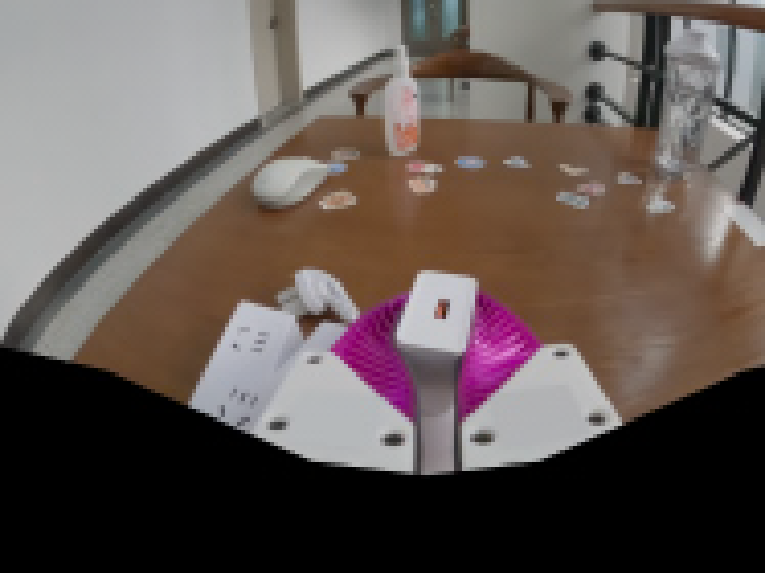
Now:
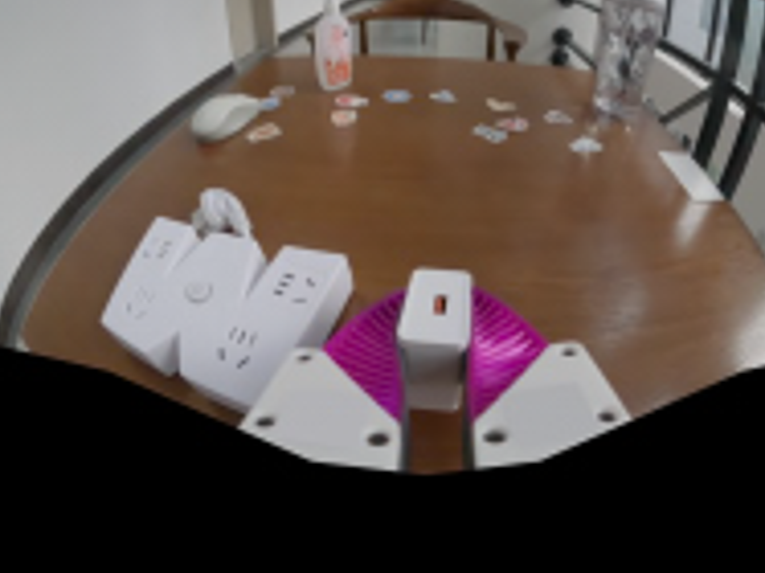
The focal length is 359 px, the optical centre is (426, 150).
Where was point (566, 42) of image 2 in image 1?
[599, 97]
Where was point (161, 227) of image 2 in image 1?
[248, 312]
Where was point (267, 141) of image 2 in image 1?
[343, 210]
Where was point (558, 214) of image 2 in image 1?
[652, 275]
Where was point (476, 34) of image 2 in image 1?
[514, 93]
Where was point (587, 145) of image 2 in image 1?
[661, 205]
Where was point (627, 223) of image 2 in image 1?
[708, 274]
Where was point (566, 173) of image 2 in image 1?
[649, 235]
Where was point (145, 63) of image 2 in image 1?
[170, 111]
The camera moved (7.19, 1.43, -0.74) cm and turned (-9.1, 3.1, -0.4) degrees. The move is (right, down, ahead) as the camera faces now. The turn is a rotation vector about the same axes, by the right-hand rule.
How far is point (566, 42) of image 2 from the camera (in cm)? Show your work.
Same point in image 1: (599, 97)
Lens distortion: too large to triangulate
Estimated depth ~ 138.6 cm
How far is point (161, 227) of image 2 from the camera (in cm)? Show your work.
Same point in image 1: (248, 312)
Lens distortion: too large to triangulate
Estimated depth ~ 20.6 cm
